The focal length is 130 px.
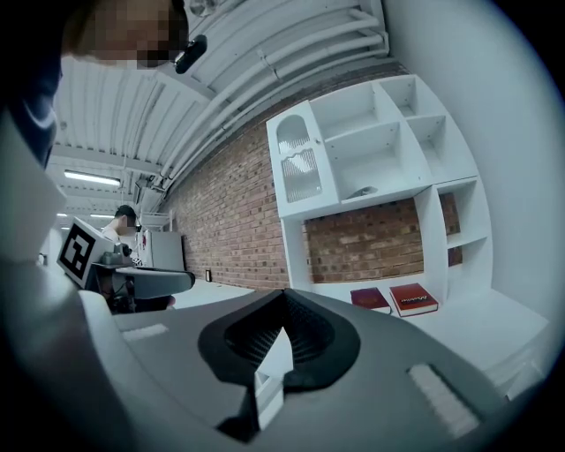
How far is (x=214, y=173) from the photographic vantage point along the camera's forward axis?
62.00 inches

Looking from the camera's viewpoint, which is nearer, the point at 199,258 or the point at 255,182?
the point at 255,182

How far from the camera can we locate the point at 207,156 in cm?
174.2

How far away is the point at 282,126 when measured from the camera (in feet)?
2.29

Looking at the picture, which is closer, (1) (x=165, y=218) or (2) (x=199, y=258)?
(2) (x=199, y=258)

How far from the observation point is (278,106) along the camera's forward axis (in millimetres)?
1117

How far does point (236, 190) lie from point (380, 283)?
1.43 metres

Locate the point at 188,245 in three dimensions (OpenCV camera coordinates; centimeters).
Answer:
(-156.0, 36.7, 190.2)

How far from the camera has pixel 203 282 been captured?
4.933 feet

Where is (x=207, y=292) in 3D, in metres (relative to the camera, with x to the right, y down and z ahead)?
(-0.746, 0.673, 1.109)

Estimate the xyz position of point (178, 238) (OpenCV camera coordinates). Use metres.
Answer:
(-1.775, 0.259, 1.911)

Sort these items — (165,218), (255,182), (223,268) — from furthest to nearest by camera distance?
1. (165,218)
2. (223,268)
3. (255,182)

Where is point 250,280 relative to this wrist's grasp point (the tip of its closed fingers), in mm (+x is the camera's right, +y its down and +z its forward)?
(-308, 481, 1072)

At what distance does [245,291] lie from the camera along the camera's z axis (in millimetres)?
1084

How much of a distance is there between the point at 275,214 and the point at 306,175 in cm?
51.2

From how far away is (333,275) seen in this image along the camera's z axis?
82.6 centimetres

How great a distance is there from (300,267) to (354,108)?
105.0cm

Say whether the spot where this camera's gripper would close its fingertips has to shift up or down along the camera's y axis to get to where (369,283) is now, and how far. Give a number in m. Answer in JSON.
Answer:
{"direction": "down", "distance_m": 0.296}

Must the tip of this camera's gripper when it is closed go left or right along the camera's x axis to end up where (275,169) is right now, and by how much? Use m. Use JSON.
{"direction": "left", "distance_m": 0.036}

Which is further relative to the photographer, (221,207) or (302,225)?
(221,207)

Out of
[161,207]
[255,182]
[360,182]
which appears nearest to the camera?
[360,182]

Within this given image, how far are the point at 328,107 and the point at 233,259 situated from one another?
4.899 ft

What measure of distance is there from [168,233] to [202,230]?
80.0 cm

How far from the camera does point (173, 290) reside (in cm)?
13.2

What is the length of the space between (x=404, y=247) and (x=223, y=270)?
1.63 m

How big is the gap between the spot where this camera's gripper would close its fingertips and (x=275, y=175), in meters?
0.67

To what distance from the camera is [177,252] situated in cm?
183.8
